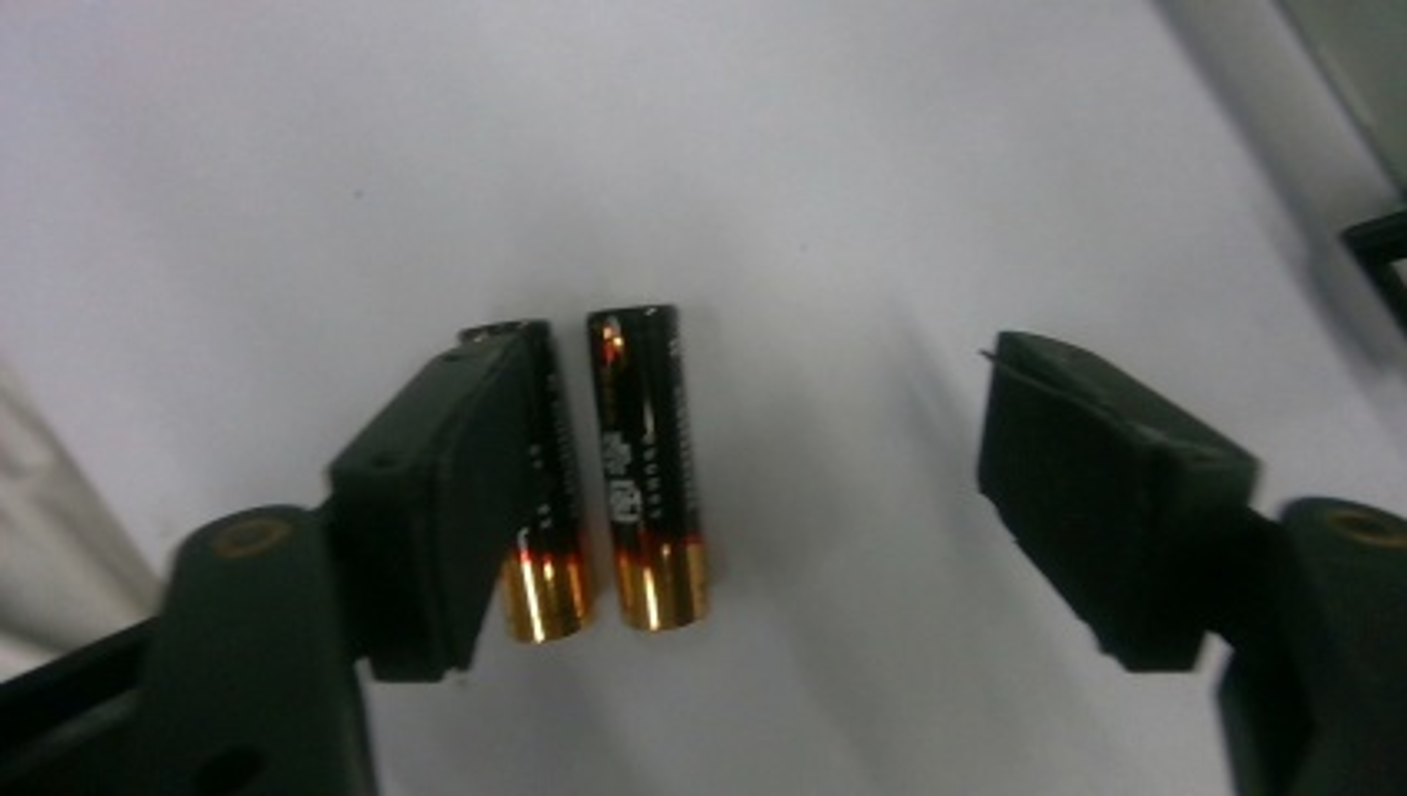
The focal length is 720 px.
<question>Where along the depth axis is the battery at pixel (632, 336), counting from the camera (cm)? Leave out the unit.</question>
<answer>10.7</answer>
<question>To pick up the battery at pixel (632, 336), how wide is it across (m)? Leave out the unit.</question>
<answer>0.013</answer>
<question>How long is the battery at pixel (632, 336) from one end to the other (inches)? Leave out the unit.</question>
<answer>1.9</answer>
